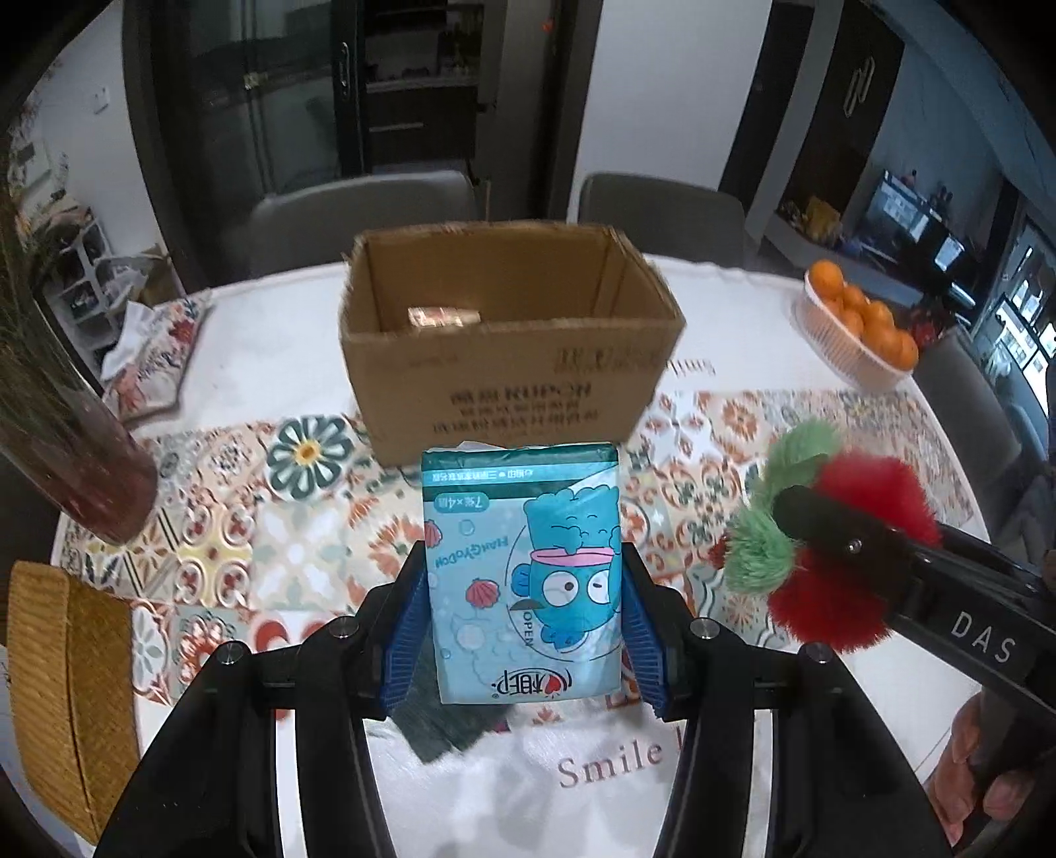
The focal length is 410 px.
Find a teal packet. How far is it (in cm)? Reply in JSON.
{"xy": [522, 528], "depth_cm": 9.8}
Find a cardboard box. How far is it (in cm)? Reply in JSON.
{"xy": [569, 346], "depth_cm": 25.6}
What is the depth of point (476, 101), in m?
1.071
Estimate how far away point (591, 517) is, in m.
0.099
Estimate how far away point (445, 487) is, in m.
0.100
